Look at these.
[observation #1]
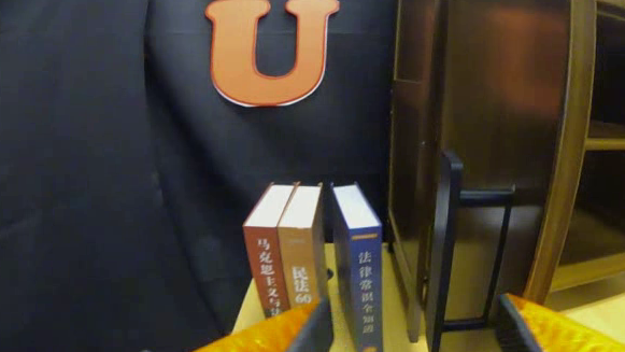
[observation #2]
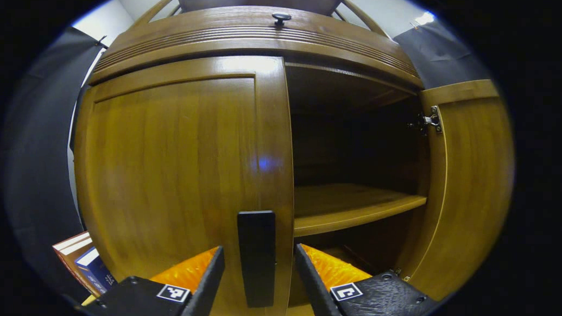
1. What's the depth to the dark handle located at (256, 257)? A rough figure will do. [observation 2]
131 mm
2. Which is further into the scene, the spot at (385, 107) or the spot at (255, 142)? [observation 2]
the spot at (385, 107)
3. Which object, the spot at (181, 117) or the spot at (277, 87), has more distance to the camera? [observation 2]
the spot at (277, 87)
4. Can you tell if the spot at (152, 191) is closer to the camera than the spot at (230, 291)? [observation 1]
yep
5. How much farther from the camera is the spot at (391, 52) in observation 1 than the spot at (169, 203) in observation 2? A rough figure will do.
622 mm
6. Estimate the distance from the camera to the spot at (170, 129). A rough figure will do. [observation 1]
818 mm
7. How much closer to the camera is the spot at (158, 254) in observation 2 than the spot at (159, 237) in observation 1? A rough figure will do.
678 mm
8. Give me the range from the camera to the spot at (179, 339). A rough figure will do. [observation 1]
841 mm
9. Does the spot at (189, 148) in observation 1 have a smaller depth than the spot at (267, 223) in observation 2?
nope
